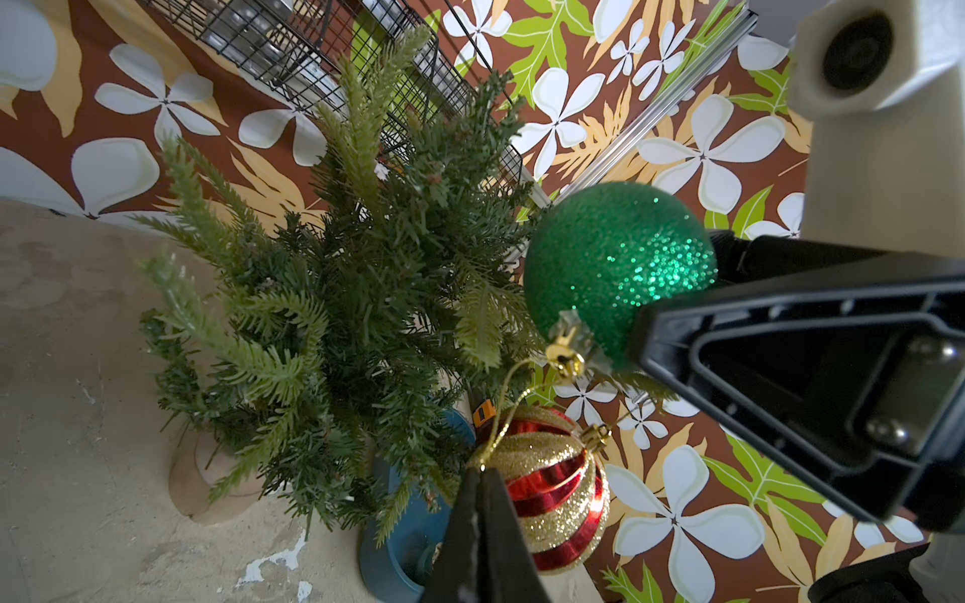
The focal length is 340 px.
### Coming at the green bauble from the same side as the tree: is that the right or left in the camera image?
left

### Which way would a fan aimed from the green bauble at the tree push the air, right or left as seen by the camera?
left

